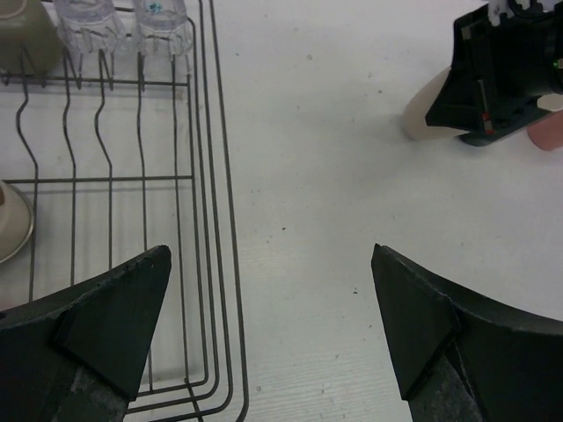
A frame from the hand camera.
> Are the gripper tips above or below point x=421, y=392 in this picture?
Above.
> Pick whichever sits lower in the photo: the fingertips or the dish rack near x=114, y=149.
The fingertips.
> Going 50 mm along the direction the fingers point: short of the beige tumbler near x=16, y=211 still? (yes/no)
Yes.
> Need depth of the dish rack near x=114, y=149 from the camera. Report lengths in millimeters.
Roughly 349 mm.
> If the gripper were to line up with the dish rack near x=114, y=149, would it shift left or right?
Left.
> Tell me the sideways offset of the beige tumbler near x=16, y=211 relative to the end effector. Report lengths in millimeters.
203 mm to the left.
